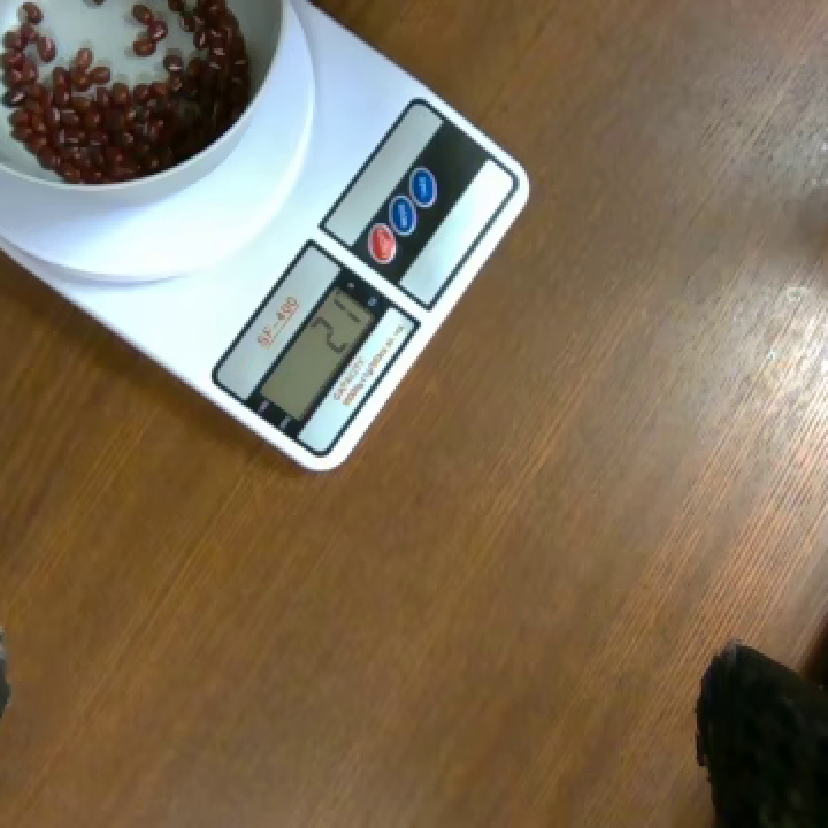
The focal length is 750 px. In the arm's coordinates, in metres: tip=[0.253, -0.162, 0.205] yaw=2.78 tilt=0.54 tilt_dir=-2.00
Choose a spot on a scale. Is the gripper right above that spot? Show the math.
Scale: at (325, 242)
Going straight down, the gripper lands at: (341, 539)
Error right in the image ≈ -0.008 m
Error up in the image ≈ 0.119 m
Image right, in the arm's axes = (cos(yaw), sin(yaw)) = (cos(2.78), sin(2.78)) = (-0.935, 0.354)
Image up, in the arm's axes = (-sin(yaw), cos(yaw)) = (-0.354, -0.935)
Move = error right * image right + error up * image up = -0.008 * (-0.935, 0.354) + 0.119 * (-0.354, -0.935) = (-0.035, -0.114) m
Target = tip + move = (0.253, -0.162) + (-0.035, -0.114) = (0.218, -0.276) m
Distance to move = sqrt((-0.035)^2 + (-0.114)^2) = 0.119 m
Lined up (within 0.02 m)? 0.119 >= 0.02, so no
